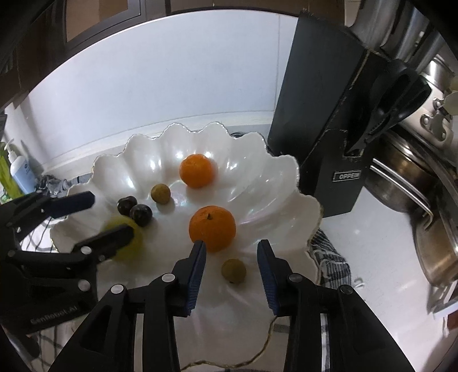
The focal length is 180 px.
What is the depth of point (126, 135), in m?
0.27
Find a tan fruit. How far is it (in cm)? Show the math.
Location: (234, 271)
Edges: (221, 266), (246, 275)
Size in pixels = sqrt((246 - 221)**2 + (275 - 266)**2) = 27 px
Real size ~ 2.3 cm
Depth = focal length * real size / size in pixels = 180 * 2.3 / 27 = 15.3 cm
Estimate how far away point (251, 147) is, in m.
0.21
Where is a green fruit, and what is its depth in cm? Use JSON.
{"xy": [137, 243], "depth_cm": 15.6}
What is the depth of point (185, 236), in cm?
19.1
